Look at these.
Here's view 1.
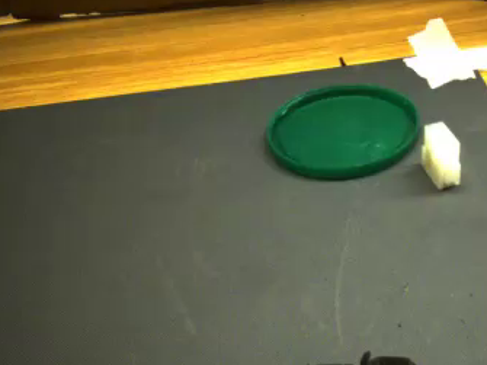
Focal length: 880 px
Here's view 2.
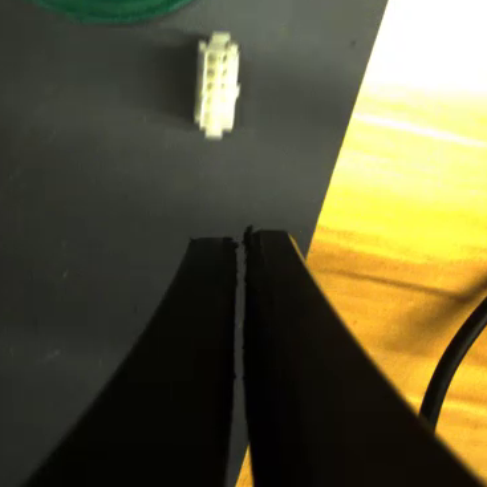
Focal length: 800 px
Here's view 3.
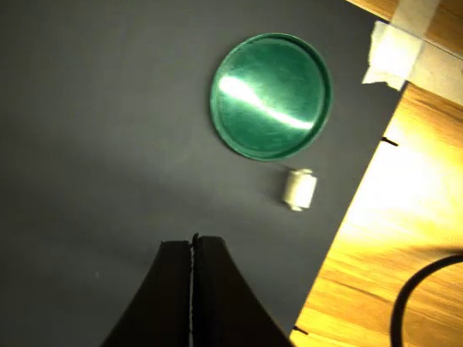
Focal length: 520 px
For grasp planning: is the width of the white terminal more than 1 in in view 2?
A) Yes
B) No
B

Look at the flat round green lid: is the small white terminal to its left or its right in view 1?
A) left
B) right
B

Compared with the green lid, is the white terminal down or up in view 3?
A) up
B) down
B

